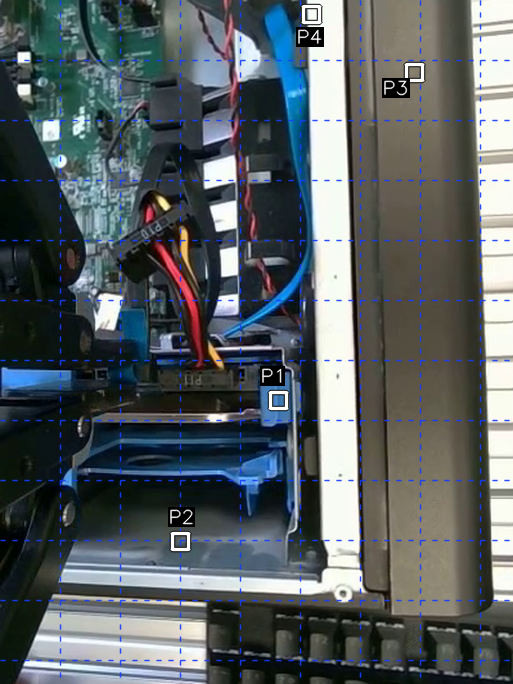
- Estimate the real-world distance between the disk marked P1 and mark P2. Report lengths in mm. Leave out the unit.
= 70
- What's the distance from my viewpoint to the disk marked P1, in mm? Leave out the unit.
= 160
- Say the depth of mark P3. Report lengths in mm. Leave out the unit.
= 141
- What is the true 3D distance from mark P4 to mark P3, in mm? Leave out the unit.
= 36
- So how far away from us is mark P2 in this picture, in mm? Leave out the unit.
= 186
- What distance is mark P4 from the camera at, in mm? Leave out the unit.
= 148
